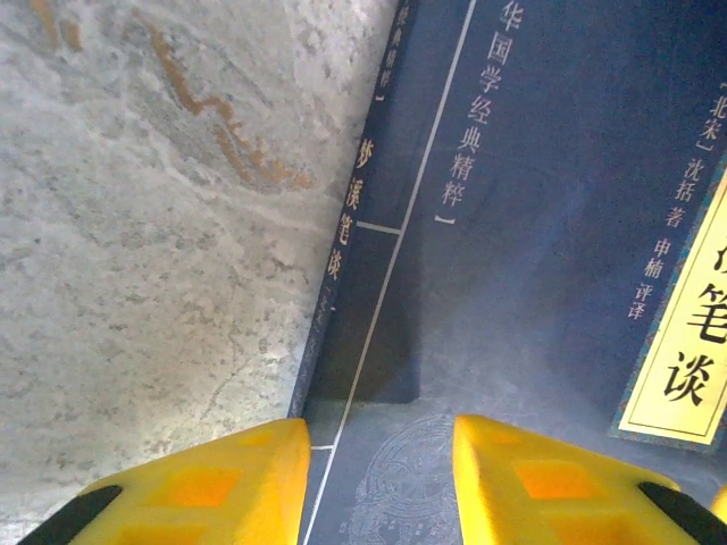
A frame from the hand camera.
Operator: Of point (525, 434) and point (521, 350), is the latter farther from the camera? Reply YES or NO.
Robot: YES.
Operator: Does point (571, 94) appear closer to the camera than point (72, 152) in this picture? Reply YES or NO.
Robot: NO.
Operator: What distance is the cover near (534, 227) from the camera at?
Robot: 9.4 cm.
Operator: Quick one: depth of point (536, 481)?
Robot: 7.0 cm.
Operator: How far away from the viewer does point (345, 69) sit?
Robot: 7.6 cm.
